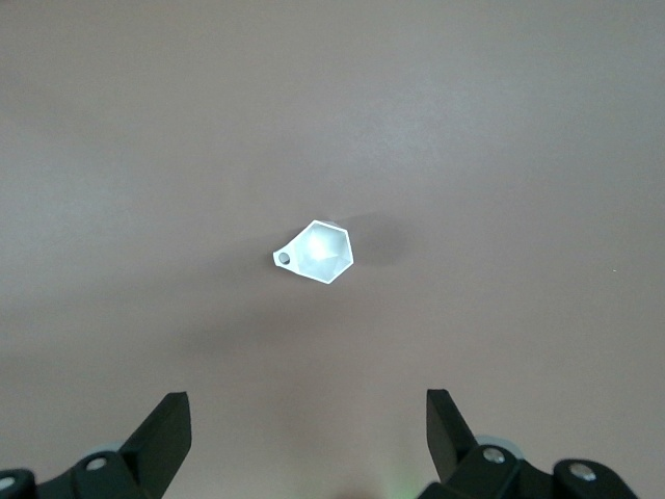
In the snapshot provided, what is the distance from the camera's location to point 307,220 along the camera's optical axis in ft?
2.05

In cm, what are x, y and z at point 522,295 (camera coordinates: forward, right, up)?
(62.6, 29.2, -7.0)

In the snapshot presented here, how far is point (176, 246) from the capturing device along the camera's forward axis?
0.64 m

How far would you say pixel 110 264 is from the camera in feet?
2.15

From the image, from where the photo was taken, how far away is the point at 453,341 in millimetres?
646

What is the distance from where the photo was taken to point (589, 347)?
634 millimetres

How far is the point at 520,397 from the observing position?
0.66 meters

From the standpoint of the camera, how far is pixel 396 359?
65.8 cm

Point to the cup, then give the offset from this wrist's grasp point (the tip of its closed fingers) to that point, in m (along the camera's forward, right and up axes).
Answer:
[319, 254], offset (0.458, -0.013, 0.055)

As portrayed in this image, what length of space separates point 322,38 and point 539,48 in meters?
0.30

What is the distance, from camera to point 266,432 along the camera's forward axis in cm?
69.6

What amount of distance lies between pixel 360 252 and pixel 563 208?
0.31 metres

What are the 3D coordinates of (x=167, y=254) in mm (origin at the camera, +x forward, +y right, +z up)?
(646, -270, -5)

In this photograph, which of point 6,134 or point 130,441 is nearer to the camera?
point 130,441

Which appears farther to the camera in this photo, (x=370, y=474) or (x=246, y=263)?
(x=370, y=474)

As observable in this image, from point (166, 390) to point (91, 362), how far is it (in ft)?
0.45

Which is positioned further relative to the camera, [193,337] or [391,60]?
[193,337]

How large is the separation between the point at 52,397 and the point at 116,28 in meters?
0.63
